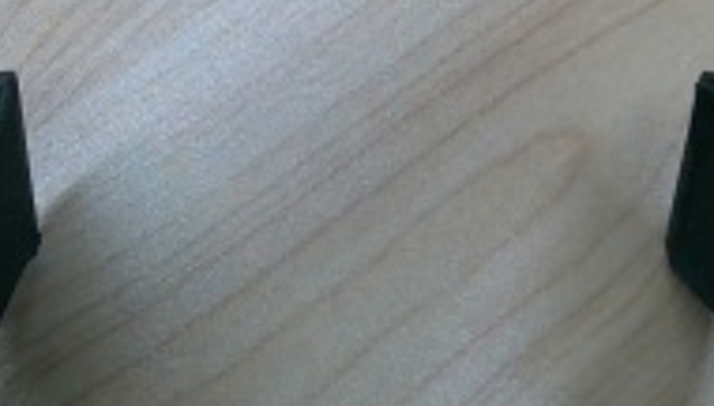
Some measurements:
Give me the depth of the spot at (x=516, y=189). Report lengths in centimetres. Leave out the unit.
10.6
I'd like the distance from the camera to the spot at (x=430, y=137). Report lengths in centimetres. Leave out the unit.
10.8
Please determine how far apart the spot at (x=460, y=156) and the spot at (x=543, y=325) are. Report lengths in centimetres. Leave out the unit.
2.3
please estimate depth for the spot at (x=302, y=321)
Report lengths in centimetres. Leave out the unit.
9.9
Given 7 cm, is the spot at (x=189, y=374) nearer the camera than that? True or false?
false
